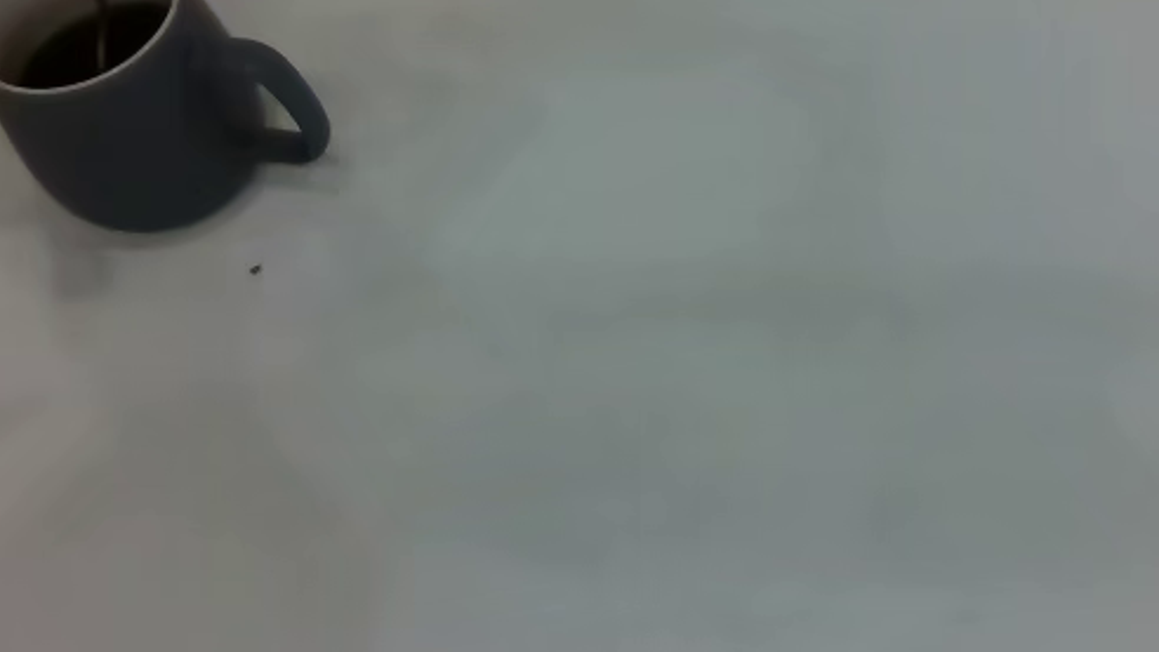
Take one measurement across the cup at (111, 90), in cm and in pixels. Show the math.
Real size: about 9.1 cm
Endpoints: (14, 149), (222, 24)
Size in pixels = sqrt((222 - 14)^2 + (149 - 24)^2) = 243 px
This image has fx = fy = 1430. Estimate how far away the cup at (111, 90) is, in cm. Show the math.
Distance from the camera = focal length * real size / size in pixels = 1430 * 9.1 / 243 = 53.6 cm
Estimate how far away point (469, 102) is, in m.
0.623
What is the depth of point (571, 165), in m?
0.603
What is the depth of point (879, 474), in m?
0.526
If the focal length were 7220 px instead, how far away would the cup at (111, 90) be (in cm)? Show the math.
Distance from the camera = focal length * real size / size in pixels = 7220 * 9.1 / 243 = 270.4 cm
